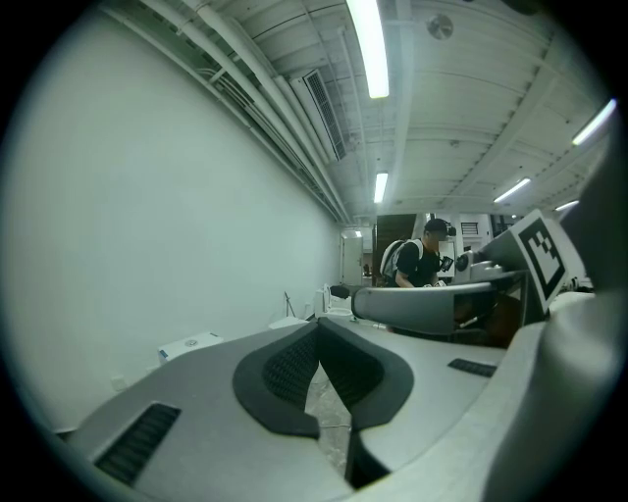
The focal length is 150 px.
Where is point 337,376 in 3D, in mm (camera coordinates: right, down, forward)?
(14, 83, 79)

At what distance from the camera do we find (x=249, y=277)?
1.390 meters

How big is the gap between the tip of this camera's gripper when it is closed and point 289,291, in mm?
2078

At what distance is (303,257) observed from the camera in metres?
2.519

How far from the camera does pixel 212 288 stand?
100.1cm

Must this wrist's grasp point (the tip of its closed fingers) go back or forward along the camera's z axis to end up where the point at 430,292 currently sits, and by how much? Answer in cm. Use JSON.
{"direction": "back", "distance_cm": 2.8}

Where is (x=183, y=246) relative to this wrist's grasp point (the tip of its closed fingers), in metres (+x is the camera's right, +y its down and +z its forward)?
(-0.896, -0.072, 0.686)

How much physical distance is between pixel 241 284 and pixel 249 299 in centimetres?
19.1

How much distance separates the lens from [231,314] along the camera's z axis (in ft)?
3.732

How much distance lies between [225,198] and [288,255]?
46.13 inches

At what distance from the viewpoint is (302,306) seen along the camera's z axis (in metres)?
2.402

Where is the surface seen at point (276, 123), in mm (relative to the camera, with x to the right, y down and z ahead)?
(-398, -1262, 1189)

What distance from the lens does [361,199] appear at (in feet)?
12.285

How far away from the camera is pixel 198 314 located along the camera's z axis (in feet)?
2.835

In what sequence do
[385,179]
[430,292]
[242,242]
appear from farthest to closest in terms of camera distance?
[385,179] → [242,242] → [430,292]

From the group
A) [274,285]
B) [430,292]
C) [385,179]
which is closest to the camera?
[430,292]

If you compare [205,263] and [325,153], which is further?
[325,153]

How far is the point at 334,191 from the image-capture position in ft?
9.038

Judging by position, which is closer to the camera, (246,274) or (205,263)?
(205,263)

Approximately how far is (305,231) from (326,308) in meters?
1.339

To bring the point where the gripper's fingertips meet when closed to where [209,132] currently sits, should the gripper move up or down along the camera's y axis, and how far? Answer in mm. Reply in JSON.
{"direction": "up", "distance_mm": 997}

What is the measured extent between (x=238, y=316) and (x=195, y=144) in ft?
4.838

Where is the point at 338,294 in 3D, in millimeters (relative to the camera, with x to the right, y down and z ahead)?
(429, 896, 2834)

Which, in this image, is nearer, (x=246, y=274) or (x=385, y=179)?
(x=246, y=274)

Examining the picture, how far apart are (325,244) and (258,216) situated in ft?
7.345

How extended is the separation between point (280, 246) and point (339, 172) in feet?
6.197

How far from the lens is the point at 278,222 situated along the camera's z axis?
1.866 metres
